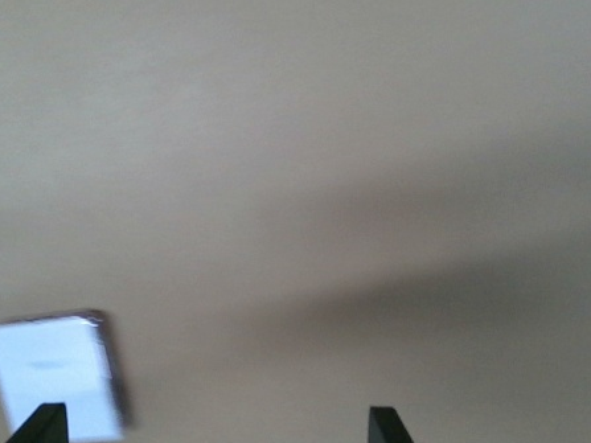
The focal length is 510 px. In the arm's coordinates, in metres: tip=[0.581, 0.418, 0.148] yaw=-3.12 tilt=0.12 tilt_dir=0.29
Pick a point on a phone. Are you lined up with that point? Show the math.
Phone: at (56, 357)
Where the gripper would land: (267, 291)
Gap right in the image ≈ -0.135 m
Gap up in the image ≈ -0.042 m
Image right, in the arm's axes = (cos(yaw), sin(yaw)) = (cos(-3.12), sin(-3.12)) = (-1.000, -0.022)
Image up, in the arm's axes = (-sin(yaw), cos(yaw)) = (0.022, -1.000)
Move = gap right * image right + gap up * image up = -0.135 * (-1.000, -0.022) + (-0.042) * (0.022, -1.000) = (0.134, 0.045) m
New position = tip + move = (0.581, 0.418) + (0.134, 0.045) = (0.715, 0.463) m
Length of the move = sqrt(0.134^2 + 0.045^2) = 0.141 m
Lined up (within 0.02 m)? 0.141 >= 0.02, so no
